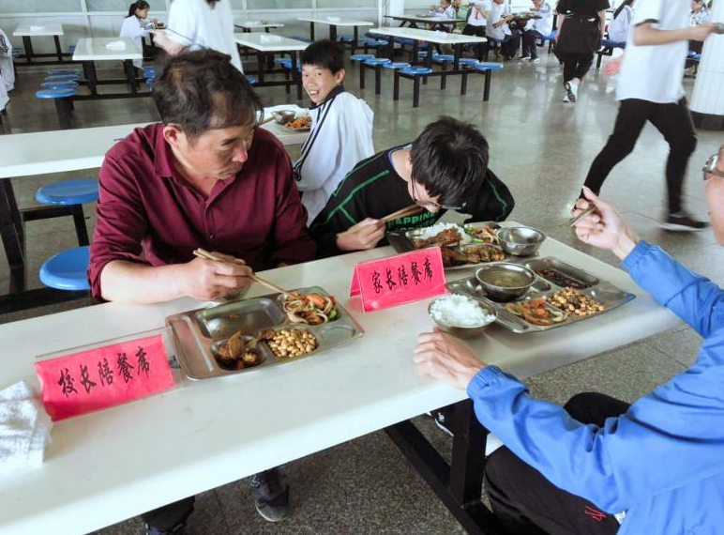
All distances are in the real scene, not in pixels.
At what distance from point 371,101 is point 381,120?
1183mm

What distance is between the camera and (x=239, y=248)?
1594 millimetres

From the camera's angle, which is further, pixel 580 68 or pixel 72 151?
pixel 580 68

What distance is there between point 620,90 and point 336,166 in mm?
1861

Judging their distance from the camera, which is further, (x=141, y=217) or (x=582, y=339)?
(x=141, y=217)

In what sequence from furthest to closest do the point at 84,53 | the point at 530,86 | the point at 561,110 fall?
the point at 530,86
the point at 561,110
the point at 84,53

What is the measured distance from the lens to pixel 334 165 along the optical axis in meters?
2.40

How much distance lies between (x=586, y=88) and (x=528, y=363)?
8307 mm

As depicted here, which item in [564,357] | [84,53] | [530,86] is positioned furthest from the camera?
[530,86]

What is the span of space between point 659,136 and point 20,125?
265 inches

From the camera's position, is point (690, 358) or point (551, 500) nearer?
point (551, 500)

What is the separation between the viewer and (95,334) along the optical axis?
1111 millimetres

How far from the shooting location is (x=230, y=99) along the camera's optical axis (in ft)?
4.11

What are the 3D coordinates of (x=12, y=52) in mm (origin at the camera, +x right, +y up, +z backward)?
(-5069, 3123, -7883)

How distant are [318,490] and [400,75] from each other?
608 cm

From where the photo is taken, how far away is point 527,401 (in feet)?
2.99

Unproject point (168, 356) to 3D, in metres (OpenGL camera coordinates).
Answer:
(-0.37, -0.17, -1.04)

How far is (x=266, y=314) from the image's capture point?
3.92 ft

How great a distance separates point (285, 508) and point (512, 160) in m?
3.92

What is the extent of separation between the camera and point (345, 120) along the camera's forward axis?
2.36 metres

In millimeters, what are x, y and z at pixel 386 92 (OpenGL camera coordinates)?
(354, 2493, -7742)

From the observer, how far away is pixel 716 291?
3.89 ft

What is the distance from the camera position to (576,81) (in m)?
7.11
